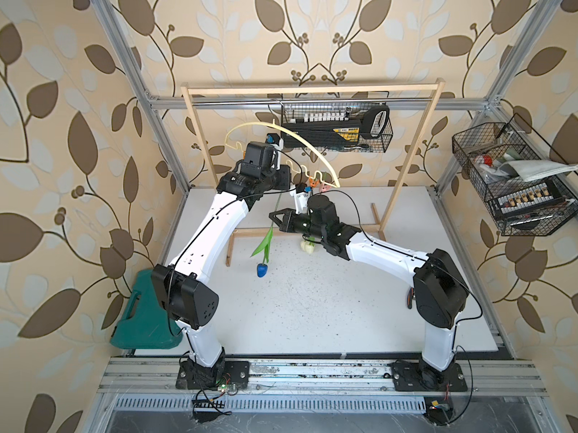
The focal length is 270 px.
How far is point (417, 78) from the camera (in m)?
0.880
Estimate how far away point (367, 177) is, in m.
1.214
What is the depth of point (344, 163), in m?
1.156
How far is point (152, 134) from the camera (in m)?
1.009
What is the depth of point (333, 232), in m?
0.700
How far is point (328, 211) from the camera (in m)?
0.648
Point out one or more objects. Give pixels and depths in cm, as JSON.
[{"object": "bit set box", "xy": [543, 194], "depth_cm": 66.3}, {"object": "white paper in basket", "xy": [529, 169], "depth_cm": 64.5}]
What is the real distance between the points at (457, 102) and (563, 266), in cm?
59.2
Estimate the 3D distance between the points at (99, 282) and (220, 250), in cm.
47.1
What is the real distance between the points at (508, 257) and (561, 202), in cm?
29.1
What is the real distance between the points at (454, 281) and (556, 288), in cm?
44.3
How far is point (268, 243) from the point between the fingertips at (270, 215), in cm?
8.7
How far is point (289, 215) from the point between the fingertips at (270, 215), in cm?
11.3
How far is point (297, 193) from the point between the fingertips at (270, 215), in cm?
12.0
